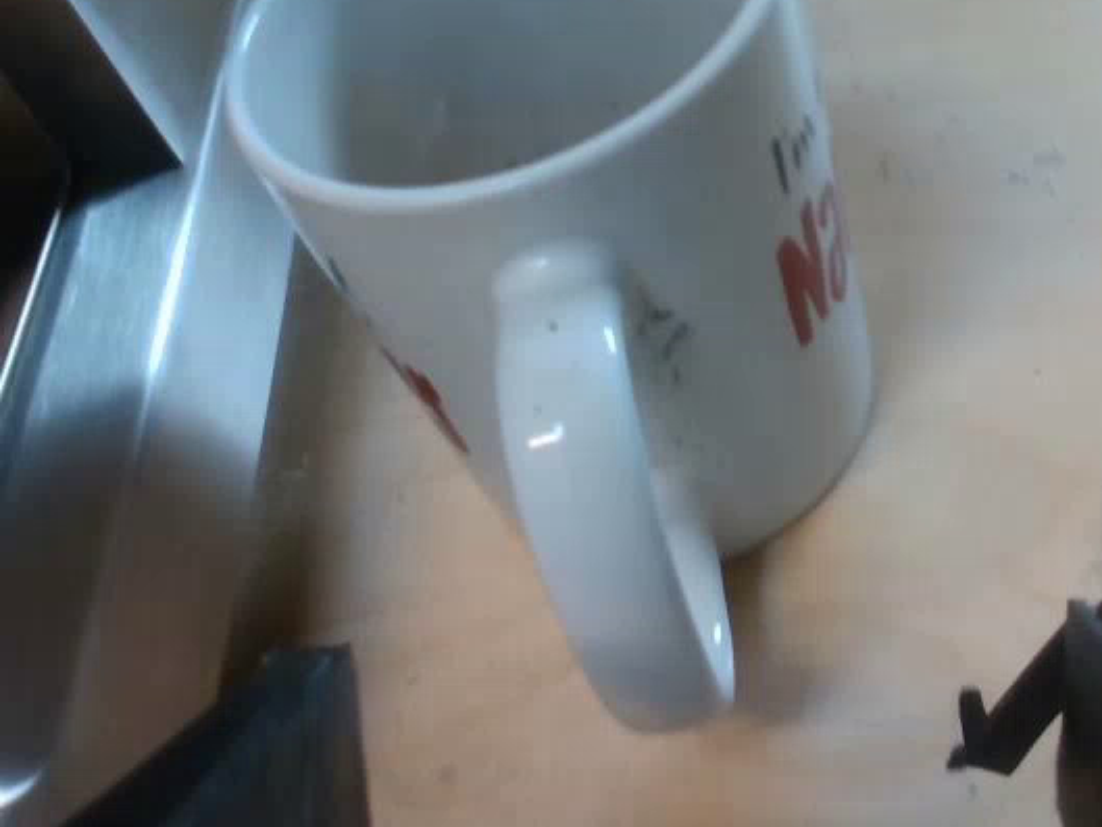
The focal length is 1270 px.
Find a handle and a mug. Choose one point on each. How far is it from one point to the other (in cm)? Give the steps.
Handle: at (605, 507), depth ~ 14.7 cm
Mug: at (623, 215), depth ~ 16.0 cm
Offset across the image ~ 3.6 cm
Depth offset = 16.0 - 14.7 = 1.3 cm
Distance = sqrt(offset across the image**2 + depth offset**2) = sqrt(3.6**2 + 1.3**2) = 3.8 cm
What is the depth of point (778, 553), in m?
0.22
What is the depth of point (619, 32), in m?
0.21
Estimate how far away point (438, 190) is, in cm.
15.6
